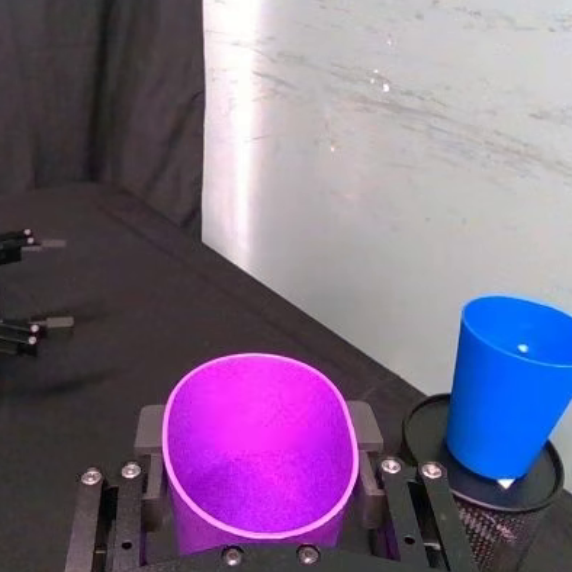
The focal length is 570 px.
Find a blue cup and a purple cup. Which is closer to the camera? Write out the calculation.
Blue cup: pixel (520, 414), depth ≈ 27.0 cm
Purple cup: pixel (259, 429), depth ≈ 17.0 cm
Comparison: 17.0 < 27.0
Answer: purple cup
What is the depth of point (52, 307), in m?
0.596
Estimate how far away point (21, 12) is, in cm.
76.8
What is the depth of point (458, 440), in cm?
30.3
